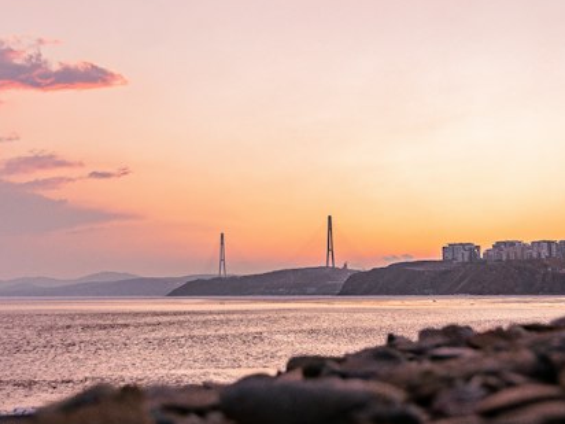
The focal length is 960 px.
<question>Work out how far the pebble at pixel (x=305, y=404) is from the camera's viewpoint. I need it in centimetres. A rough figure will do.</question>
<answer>approx. 69 centimetres</answer>
